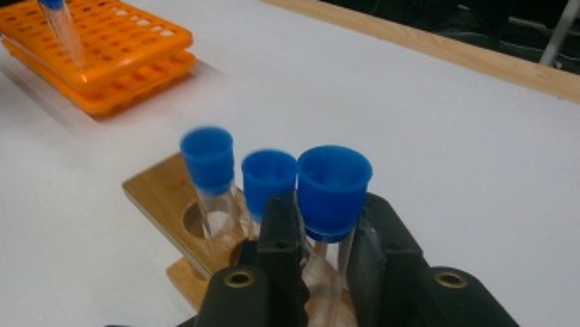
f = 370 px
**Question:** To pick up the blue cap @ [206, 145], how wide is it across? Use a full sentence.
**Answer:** Measured across, the blue cap @ [206, 145] comes to 0.6 inches.

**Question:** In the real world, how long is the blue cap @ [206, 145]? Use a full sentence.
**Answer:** The object referred to as the blue cap @ [206, 145] is roughly 0.8 inches long.

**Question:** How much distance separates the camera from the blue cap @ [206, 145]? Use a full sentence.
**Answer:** The z-distance from the camera to the blue cap @ [206, 145] is 4.6 inches.

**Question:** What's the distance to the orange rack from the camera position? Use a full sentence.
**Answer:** The depth of the orange rack is 13.2 inches.

